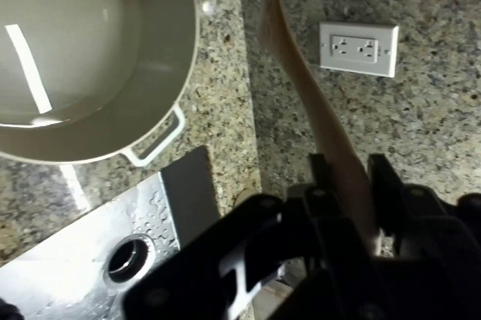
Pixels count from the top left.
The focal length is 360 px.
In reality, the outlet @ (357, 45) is 6.6 cm wide.
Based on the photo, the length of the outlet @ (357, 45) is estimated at 11.1 cm.
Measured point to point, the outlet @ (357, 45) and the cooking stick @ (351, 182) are 38.8 cm apart.
